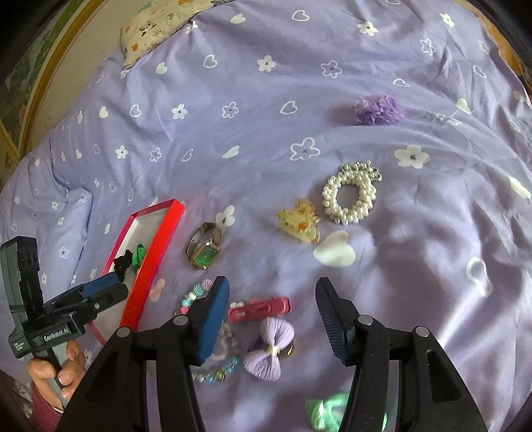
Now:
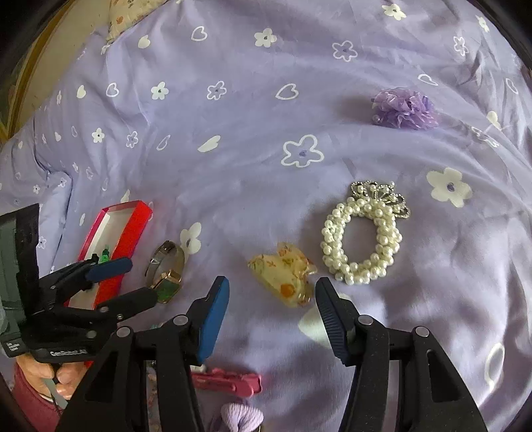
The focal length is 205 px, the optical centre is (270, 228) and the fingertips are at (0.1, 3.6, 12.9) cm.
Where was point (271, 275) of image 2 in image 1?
[291, 219]
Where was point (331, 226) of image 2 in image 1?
[328, 190]
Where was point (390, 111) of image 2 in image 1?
[366, 113]
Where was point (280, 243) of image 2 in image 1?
[295, 200]
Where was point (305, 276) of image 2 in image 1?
[314, 221]
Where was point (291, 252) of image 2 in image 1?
[303, 204]
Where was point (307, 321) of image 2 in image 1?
[320, 250]
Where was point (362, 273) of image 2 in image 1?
[352, 213]
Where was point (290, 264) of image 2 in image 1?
[303, 211]
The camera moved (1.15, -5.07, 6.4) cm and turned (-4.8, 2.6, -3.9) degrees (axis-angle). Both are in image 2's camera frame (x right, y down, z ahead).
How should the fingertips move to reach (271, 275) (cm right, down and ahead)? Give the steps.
Same point in image 1: (291, 219)
Lens distortion: small
Corrected for the turn = (291, 219) rotated by (4.8, -2.6, 3.9) degrees = (283, 203)
Disparity in y = 203 − 275 = -72 px
Pixels from centre = 203 − 228 = -25 px
Depth = (focal length × move down − pixels from centre × move ahead) / disparity = (205 × (-5.07) − (-25) × 6.4) / (-72) = (-1039.35 − (-160)) / (-72) = -879.35 / (-72) = 12.2 cm
Right of the camera = (x − centre x) × depth / focal length = (271 − 270) × 12.2 / 205 = 0.1 cm
Down from the camera = (y − centre y) × depth / focal length = (275 − 228) × 12.2 / 205 = 2.8 cm
Offset = (right, down, depth) − fingertips = (0.1, 2.8, 12.2) − (0.1, 3.6, 12.9) = (0.0, -0.8, -0.7) cm
Between the fingers? yes
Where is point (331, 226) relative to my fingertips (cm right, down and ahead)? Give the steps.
Same point in image 1: (328, 190)
Lens distortion: small
Corrected for the turn = (328, 190) rotated by (4.8, -2.6, 3.9) degrees = (322, 176)
Disparity in y = 176 − 226 = -50 px
Pixels from centre = 176 − 228 = -52 px
Depth = (focal length × move down − pixels from centre × move ahead) / disparity = (205 × (-5.07) − (-52) × 6.4) / (-50) = (-1039.35 − (-332.8)) / (-50) = -706.55 / (-50) = 14.1 cm
Right of the camera ≈ 4.4 cm
Down from the camera ≈ -0.1 cm
Offset = (right, down, depth) − fingertips = (4.4, -0.1, 14.1) − (0.1, 3.6, 12.9) = (4.3, -3.7, 1.2) cm
Between the fingers? no
